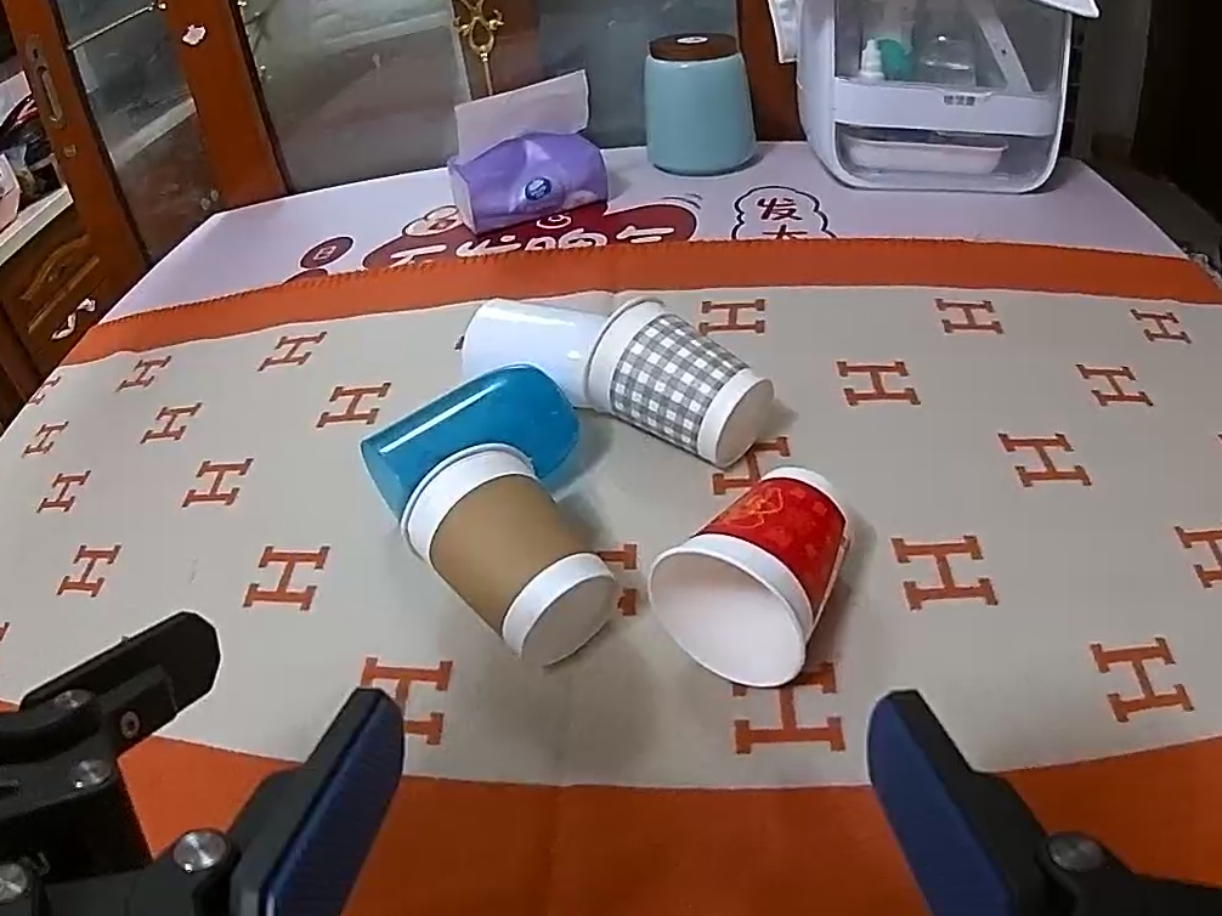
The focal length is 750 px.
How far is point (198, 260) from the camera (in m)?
0.728
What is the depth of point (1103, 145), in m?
2.492
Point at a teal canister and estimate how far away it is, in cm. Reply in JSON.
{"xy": [696, 105], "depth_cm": 64.1}
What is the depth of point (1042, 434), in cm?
39.5
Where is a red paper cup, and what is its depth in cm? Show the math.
Pixel: (717, 615)
Endpoints: (684, 649), (849, 525)
Apparent span = sqrt((849 - 684)**2 + (649 - 525)**2) = 206 px
Physical span ~ 8.9 cm
Distance from the camera = focal length * physical span / apparent span = 750 * 8.9 / 206 = 32.4 cm
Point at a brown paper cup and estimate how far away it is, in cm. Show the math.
Pixel: (481, 521)
Endpoints: (436, 469), (593, 634)
Apparent span = sqrt((593 - 436)**2 + (634 - 469)**2) = 228 px
Physical span ~ 10.0 cm
Distance from the camera = focal length * physical span / apparent span = 750 * 10.0 / 228 = 32.9 cm
